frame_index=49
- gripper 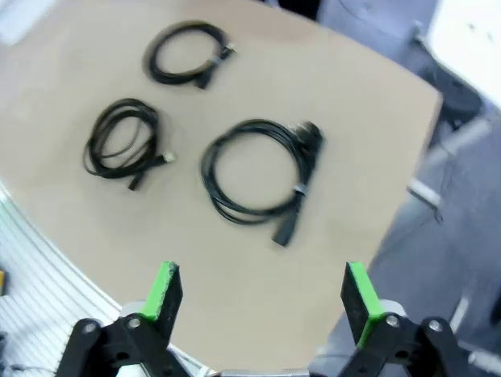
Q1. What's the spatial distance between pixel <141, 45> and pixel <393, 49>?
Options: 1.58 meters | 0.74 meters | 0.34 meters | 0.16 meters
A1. 1.58 meters

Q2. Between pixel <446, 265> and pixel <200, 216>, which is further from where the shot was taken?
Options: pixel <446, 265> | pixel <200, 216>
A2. pixel <446, 265>

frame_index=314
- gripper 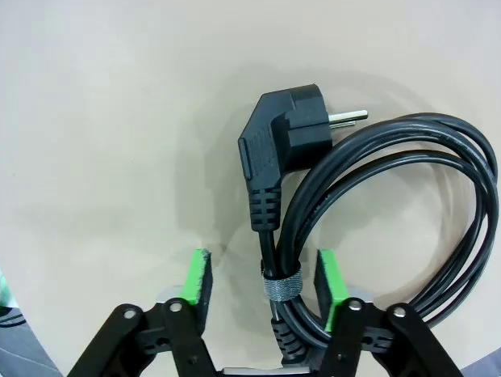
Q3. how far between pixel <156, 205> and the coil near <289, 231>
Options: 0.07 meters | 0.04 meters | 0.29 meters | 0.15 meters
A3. 0.07 meters

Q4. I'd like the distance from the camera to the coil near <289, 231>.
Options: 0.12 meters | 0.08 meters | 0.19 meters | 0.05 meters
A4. 0.12 meters

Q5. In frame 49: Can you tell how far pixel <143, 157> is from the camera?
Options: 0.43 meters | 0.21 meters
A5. 0.43 meters

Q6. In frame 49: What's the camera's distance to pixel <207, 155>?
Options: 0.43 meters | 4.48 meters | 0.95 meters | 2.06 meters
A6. 0.43 meters

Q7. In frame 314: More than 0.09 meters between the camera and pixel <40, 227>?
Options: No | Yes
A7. Yes

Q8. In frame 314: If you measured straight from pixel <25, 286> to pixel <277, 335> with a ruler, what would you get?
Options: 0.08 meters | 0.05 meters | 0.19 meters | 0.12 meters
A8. 0.19 meters

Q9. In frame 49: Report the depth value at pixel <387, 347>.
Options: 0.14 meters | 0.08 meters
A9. 0.08 meters

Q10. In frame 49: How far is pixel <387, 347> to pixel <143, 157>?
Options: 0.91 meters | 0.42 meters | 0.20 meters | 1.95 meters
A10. 0.42 meters

